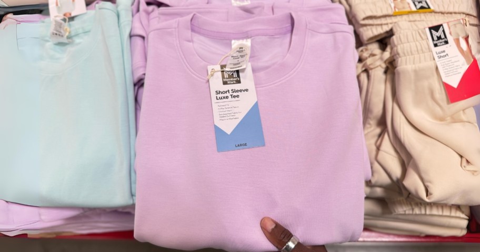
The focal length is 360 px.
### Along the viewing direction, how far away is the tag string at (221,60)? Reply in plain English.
From the lens, the tag string at (221,60) is about 19.3 inches away.

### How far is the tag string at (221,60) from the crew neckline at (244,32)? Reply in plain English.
Measured point to point, the tag string at (221,60) and the crew neckline at (244,32) are 2.5 inches apart.

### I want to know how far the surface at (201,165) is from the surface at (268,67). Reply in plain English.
The actual distance between the surface at (201,165) and the surface at (268,67) is close to 6.5 inches.

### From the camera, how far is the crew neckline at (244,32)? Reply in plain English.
In camera coordinates, the crew neckline at (244,32) has a depth of 20.5 inches.

